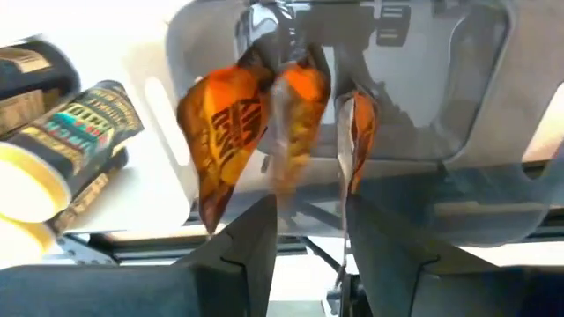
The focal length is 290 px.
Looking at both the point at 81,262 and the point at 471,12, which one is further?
the point at 81,262

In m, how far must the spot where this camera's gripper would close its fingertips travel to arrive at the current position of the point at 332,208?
0.156

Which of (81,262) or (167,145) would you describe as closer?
(167,145)

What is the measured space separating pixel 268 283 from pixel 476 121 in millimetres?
209

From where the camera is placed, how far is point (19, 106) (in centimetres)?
18.9

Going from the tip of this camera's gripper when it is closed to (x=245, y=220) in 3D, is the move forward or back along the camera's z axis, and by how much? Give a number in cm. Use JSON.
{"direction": "back", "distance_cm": 2.8}

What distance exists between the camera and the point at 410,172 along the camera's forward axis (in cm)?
24.8

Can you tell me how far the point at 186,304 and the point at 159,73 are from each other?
172 millimetres

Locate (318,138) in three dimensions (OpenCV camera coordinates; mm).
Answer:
(29, -19, 239)

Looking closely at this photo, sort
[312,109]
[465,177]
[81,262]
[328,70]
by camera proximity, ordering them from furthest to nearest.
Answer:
[81,262], [465,177], [328,70], [312,109]

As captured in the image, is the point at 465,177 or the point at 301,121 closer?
the point at 301,121

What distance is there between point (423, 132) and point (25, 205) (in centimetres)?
26.7

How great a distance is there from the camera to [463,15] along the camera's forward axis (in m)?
0.177

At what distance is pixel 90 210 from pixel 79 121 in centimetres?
8.3

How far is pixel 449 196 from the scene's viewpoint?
0.245m

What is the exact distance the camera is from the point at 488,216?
0.246m

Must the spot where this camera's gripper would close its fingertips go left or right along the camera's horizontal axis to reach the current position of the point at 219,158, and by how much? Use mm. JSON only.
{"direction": "left", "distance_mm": 44}

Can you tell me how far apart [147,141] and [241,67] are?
141mm

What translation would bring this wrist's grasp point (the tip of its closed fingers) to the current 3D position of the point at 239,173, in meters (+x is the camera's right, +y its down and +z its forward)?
(-0.039, -0.011, 0.072)

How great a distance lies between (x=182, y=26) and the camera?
12.8 cm

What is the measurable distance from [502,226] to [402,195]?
10.7 centimetres

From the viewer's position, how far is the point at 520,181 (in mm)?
232

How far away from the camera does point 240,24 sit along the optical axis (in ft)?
0.635

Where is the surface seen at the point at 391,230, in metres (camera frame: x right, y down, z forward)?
(0.028, 0.018, 0.074)

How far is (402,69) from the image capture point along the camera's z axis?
200 mm

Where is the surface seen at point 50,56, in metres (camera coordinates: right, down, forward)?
(-0.172, -0.077, 0.208)

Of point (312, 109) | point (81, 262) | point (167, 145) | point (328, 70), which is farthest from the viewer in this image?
point (81, 262)
